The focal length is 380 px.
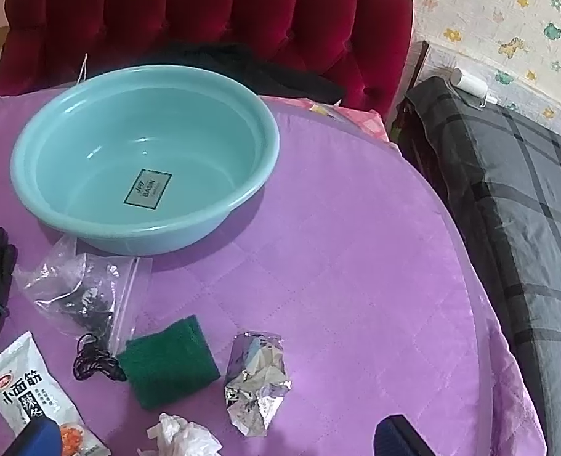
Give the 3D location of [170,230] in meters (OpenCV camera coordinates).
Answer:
(-0.084, 0.001, 0.284)

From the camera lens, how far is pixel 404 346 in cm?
35.3

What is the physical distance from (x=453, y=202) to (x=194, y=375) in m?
0.971

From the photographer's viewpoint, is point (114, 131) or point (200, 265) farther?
point (114, 131)

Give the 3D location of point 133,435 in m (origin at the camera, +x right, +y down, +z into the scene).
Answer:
(-0.120, 0.170, 0.262)

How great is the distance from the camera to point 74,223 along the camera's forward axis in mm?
268

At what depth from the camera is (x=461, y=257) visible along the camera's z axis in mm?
442

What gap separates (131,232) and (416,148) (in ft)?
4.083

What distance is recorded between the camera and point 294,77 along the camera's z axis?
1.035m

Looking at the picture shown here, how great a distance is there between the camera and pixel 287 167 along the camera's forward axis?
1.587 feet

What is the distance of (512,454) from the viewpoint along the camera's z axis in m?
0.277

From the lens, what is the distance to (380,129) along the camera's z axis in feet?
2.043

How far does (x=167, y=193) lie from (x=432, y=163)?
40.09 inches

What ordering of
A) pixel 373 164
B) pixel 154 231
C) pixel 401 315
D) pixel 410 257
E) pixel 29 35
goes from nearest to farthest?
pixel 154 231 → pixel 401 315 → pixel 410 257 → pixel 373 164 → pixel 29 35

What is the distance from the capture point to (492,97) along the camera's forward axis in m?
1.260

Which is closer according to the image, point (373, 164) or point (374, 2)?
point (373, 164)

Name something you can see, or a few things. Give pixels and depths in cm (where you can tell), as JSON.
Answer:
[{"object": "black cord", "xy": [96, 363]}, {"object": "clear zip bag", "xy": [87, 292]}, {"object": "crumpled foil", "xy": [257, 384], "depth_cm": 26.0}, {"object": "teal plastic basin", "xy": [146, 169], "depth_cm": 44.3}, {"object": "round worktop", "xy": [352, 313], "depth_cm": 36.6}, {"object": "green scouring cloth", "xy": [170, 363], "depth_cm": 29.5}]

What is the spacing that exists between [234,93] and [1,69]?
0.974m
